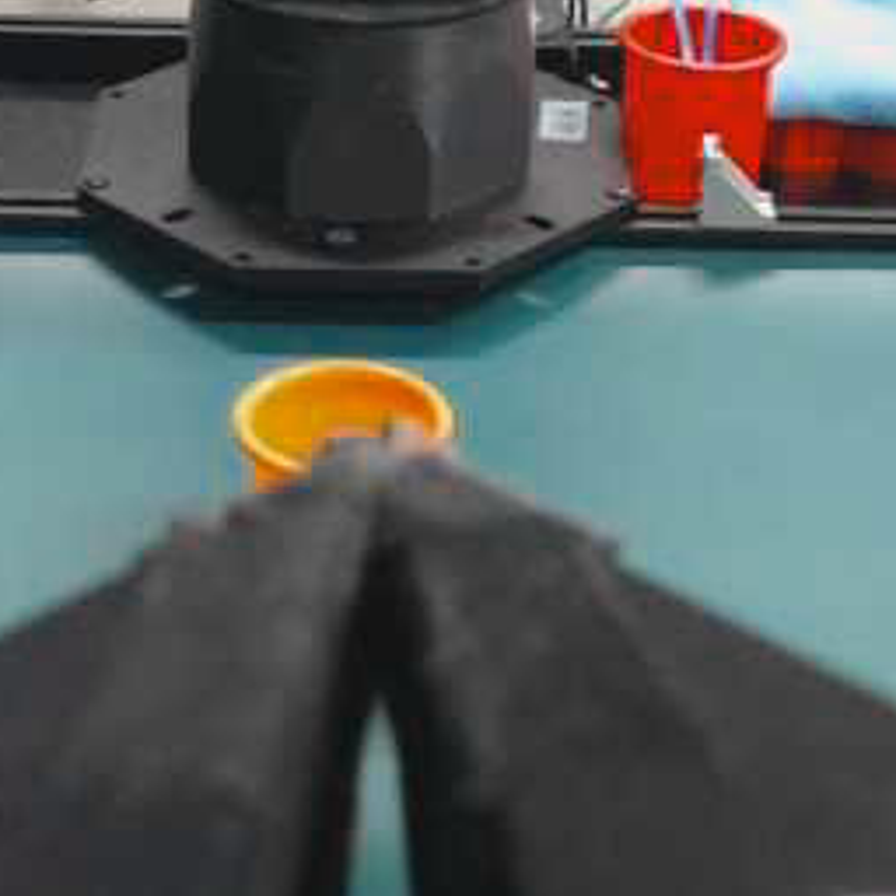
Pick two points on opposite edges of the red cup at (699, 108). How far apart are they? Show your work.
Physical span ≈ 5.5 cm
Opposite edges: (621, 108), (768, 108)
Apparent span = 768 − 621 = 147 px
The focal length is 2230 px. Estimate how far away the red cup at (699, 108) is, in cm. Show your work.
Depth = focal length × physical span ÷ apparent span = 2230 × 5.5 ÷ 147 = 83.4 cm
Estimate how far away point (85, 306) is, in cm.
79.9
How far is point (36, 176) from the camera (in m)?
0.892
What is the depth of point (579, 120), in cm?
88.1
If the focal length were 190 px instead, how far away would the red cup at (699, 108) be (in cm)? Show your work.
Depth = focal length × physical span ÷ apparent span = 190 × 5.5 ÷ 147 = 7.1 cm
